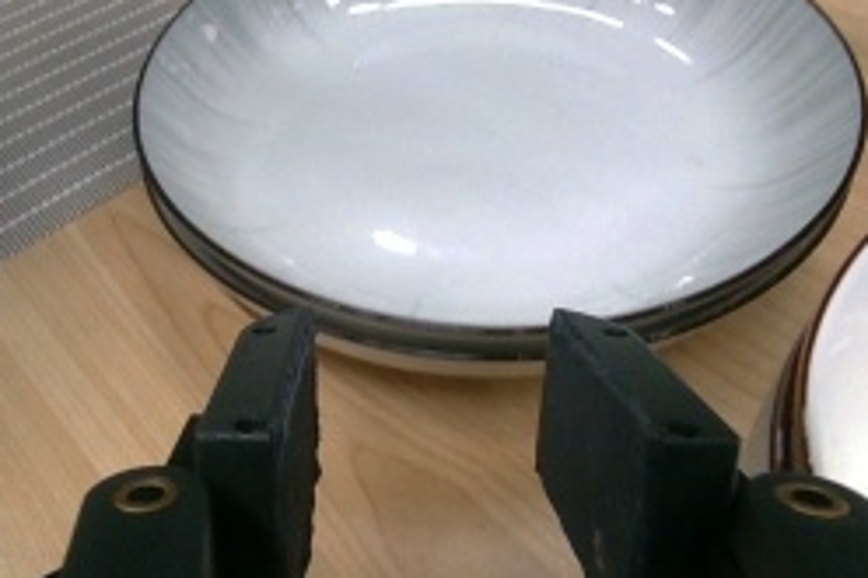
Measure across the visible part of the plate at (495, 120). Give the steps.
Real span ≈ 16.4 cm
Edge pixels: (138, 141), (859, 141)
Apparent span = 859 − 138 = 721 px
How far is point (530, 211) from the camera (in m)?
0.203
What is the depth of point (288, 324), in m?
0.101
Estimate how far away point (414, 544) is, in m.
0.158
